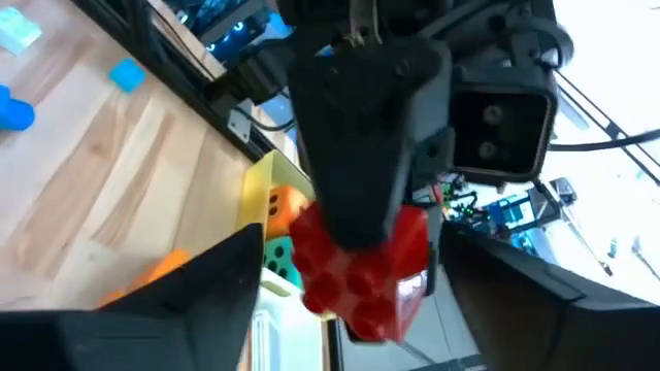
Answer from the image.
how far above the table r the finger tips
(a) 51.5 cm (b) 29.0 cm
(b)

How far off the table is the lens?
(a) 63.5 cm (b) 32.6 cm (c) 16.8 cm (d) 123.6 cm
(b)

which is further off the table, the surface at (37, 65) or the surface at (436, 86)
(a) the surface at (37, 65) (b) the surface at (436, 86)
(b)

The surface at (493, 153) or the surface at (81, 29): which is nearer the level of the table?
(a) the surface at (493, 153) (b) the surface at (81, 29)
(b)

